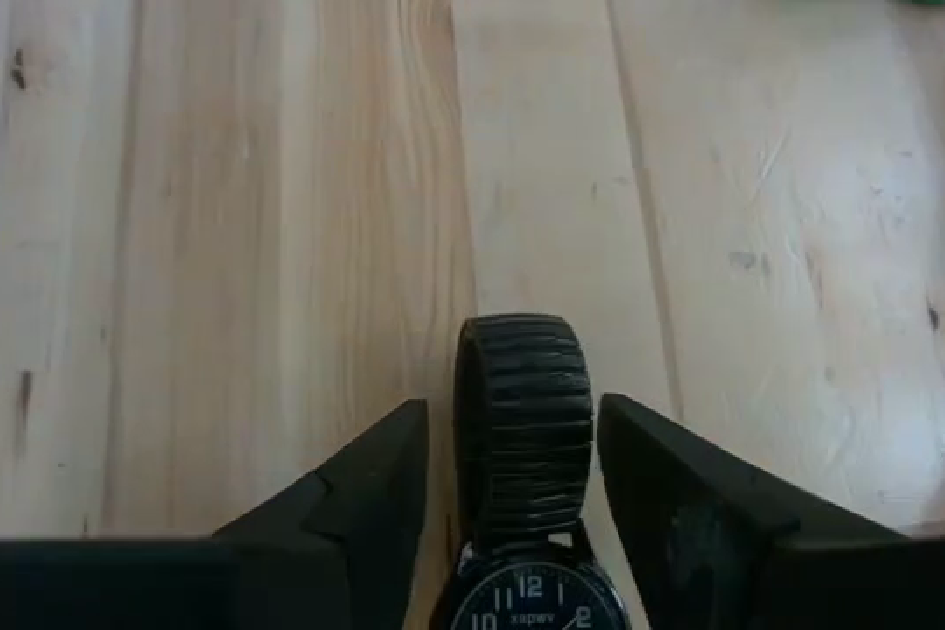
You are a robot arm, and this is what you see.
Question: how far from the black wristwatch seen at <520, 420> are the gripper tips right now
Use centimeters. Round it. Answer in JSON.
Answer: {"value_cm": 1}

